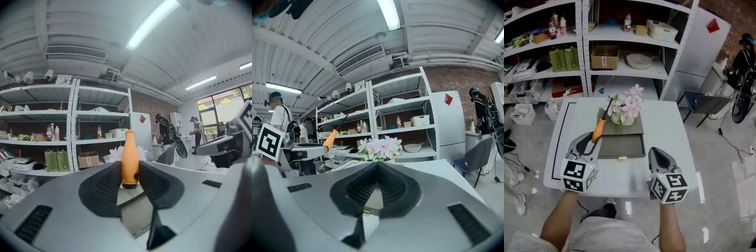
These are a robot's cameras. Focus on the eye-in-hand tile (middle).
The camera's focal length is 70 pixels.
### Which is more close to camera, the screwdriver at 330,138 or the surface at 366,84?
the screwdriver at 330,138

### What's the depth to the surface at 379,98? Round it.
179 cm

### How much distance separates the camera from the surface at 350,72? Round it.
154 cm

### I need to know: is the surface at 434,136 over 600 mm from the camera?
yes

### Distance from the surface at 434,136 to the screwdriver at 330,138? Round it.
130 cm

